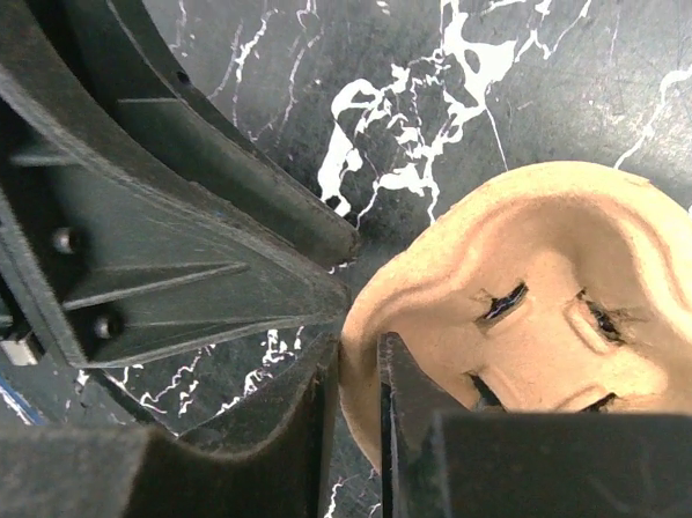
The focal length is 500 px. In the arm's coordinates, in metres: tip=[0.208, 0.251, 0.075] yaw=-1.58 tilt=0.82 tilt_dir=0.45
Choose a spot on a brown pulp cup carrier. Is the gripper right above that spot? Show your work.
Brown pulp cup carrier: pixel (562, 294)
Where the gripper would land: (355, 341)
Gap right in the image ≈ 0.054 m
Gap up in the image ≈ 0.010 m
Image right, in the arm's axes = (cos(yaw), sin(yaw)) = (cos(-1.58), sin(-1.58)) = (-0.009, -1.000)
Image up, in the arm's axes = (-sin(yaw), cos(yaw)) = (1.000, -0.009)
Move = gap right * image right + gap up * image up = 0.054 * (-0.009, -1.000) + 0.010 * (1.000, -0.009) = (0.010, -0.054) m
Goal = tip + move = (0.208, 0.251) + (0.010, -0.054) = (0.218, 0.197) m
Distance to move = sqrt(0.010^2 + (-0.054)^2) = 0.055 m
Lined up (within 0.02 m)? 0.055 >= 0.02, so no
